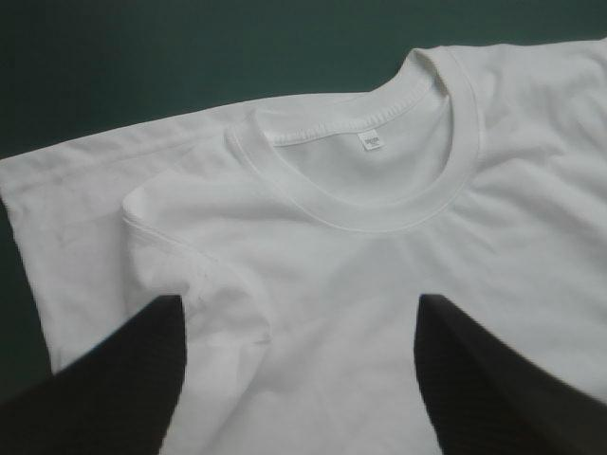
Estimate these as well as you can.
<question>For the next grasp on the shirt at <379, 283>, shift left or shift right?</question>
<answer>right</answer>
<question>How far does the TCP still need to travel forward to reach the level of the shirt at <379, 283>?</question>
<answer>7.1 in</answer>
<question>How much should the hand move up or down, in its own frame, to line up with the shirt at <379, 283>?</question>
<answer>3.7 in down</answer>
